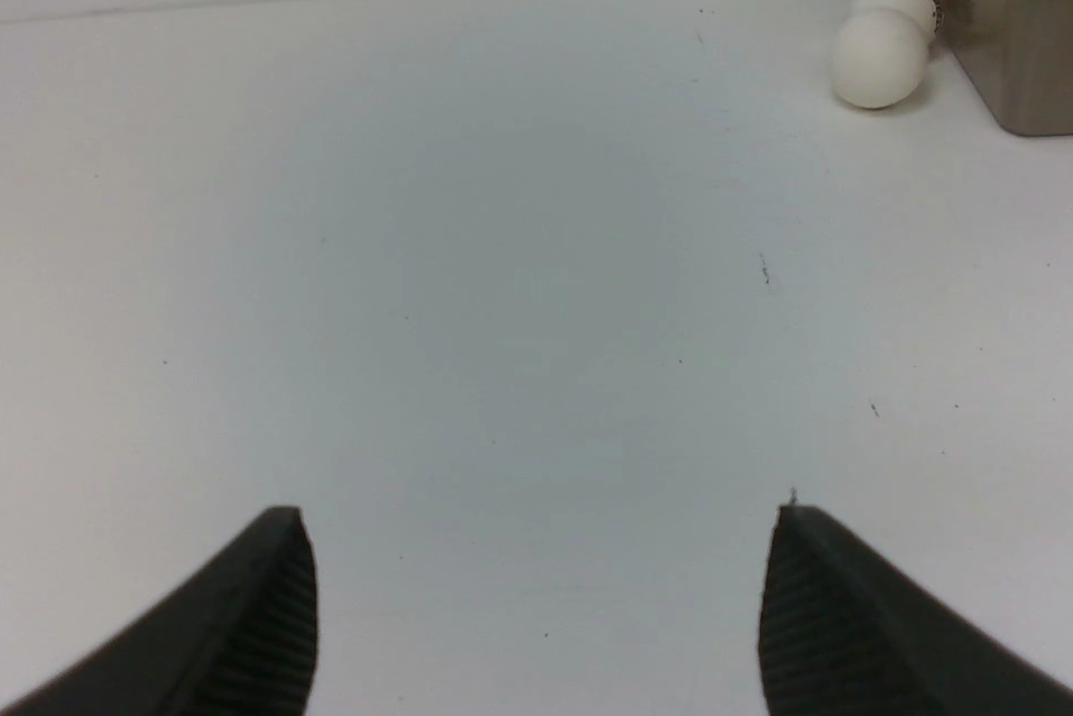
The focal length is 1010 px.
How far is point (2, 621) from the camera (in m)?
0.273
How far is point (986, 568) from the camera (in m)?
0.267
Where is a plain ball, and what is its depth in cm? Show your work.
Position in the image: (880, 49)
Endpoints: (879, 9), (879, 108)
Size in pixels = 108 - 9 = 99 px
Actual size: about 3.9 cm
Distance from the camera = focal length * actual size / size in pixels = 1010 * 3.9 / 99 = 39.8 cm
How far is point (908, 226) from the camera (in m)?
0.374
